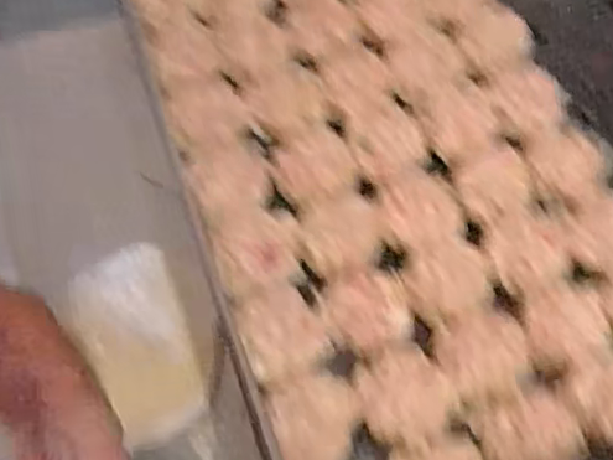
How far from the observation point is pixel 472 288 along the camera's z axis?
0.360 meters

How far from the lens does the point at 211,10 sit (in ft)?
1.474

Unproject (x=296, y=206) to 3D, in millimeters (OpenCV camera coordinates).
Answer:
(-4, -12, 384)

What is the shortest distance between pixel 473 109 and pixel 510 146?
0.030 metres

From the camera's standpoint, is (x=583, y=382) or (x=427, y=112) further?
(x=427, y=112)

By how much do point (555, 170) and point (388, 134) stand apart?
0.094m

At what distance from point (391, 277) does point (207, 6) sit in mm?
203

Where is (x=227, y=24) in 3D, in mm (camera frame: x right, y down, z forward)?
(-45, -119, 445)

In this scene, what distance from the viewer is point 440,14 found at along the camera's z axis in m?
0.447

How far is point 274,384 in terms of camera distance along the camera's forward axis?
323mm

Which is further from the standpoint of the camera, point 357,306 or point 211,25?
point 211,25

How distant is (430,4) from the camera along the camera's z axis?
0.449m

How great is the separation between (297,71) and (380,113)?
55 mm

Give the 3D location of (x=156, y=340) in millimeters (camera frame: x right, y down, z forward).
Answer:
(-73, 54, 374)

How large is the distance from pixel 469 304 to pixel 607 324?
0.066m

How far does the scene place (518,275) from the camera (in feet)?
1.183

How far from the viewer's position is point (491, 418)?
320 millimetres

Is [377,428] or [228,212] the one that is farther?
[228,212]

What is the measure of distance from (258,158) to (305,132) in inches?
1.23

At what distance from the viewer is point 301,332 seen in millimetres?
341

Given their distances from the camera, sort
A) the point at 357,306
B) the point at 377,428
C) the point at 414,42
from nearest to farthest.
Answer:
the point at 377,428 < the point at 357,306 < the point at 414,42

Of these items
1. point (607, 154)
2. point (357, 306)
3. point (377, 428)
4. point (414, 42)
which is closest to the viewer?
point (377, 428)

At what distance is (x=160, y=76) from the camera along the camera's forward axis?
1.368 ft
